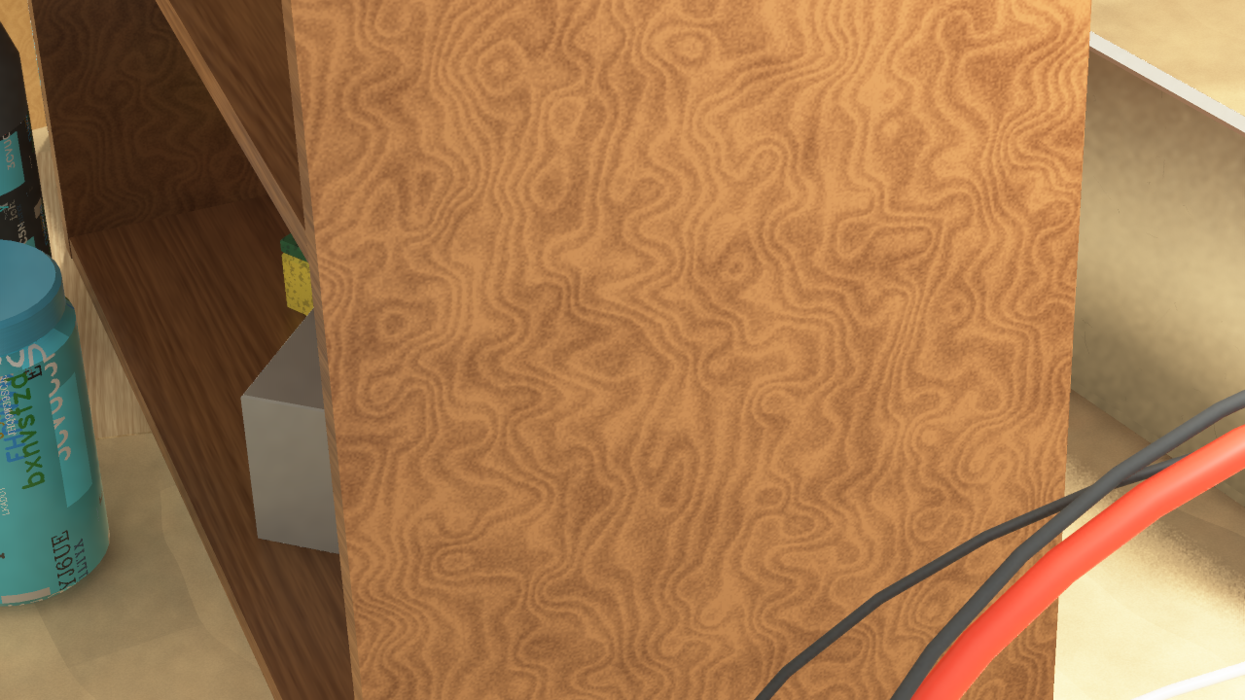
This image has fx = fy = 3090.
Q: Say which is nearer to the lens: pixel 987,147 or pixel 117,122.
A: pixel 987,147
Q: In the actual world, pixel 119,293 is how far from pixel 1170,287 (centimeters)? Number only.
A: 46.7
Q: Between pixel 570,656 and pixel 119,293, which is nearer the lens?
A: pixel 570,656
